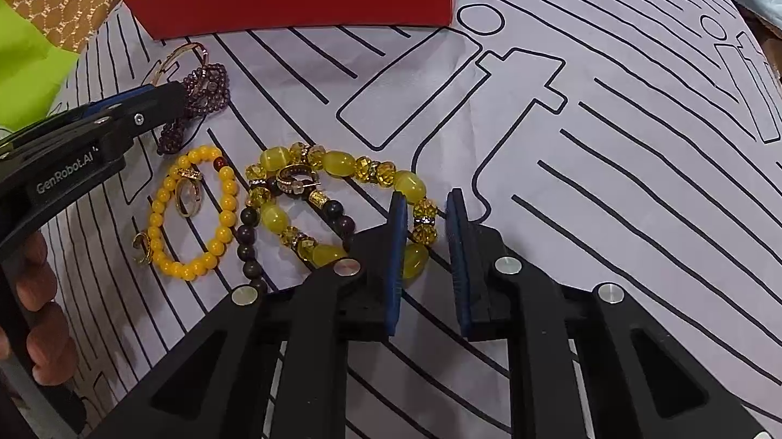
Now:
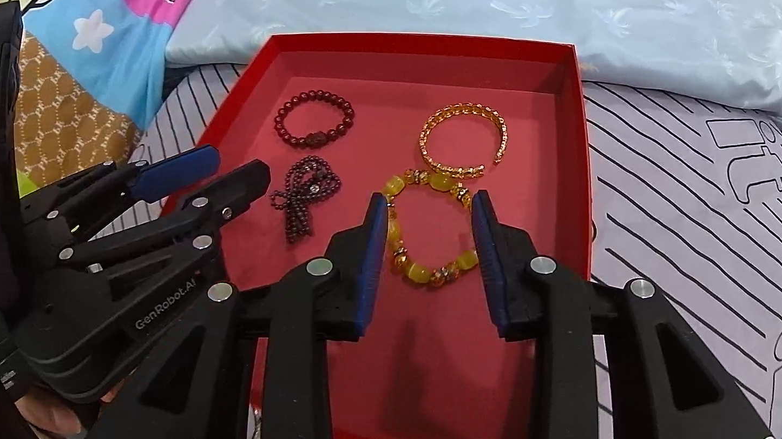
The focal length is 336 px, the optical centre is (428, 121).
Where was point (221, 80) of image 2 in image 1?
out of view
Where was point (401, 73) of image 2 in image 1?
out of view
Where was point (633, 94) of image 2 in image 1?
out of view
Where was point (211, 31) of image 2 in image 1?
out of view
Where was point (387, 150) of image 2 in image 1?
out of view
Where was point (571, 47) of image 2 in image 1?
out of view
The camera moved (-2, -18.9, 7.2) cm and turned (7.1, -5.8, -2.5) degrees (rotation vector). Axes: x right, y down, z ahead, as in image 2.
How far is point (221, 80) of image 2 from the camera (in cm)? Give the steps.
Match in image 1: out of view, so can't triangulate
Estimated depth: about 30.6 cm
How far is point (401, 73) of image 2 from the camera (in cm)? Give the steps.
Match in image 1: out of view, so can't triangulate
Estimated depth: about 25.7 cm
